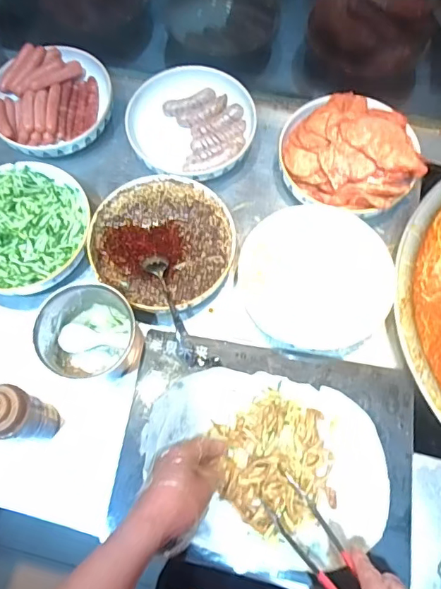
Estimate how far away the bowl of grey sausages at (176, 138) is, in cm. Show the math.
Edge pixels: (124, 123), (257, 123)
True span ~ 23.4 cm
Span in the image = 257 - 124 = 133 px
Focal length ~ 490 px
Distance from the camera = focal length * true span / span in the image = 490 * 23.4 / 133 = 86.2 cm
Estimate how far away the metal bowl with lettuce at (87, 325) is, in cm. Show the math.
Edge pixels: (32, 334), (142, 334)
True span ~ 16.5 cm
Span in the image = 142 - 32 = 110 px
Distance from the camera = focal length * true span / span in the image = 490 * 16.5 / 110 = 73.5 cm
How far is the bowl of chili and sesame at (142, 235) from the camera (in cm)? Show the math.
Edge pixels: (85, 245), (237, 245)
True span ~ 24.3 cm
Span in the image = 237 - 85 = 152 px
Distance from the camera = focal length * true span / span in the image = 490 * 24.3 / 152 = 78.3 cm
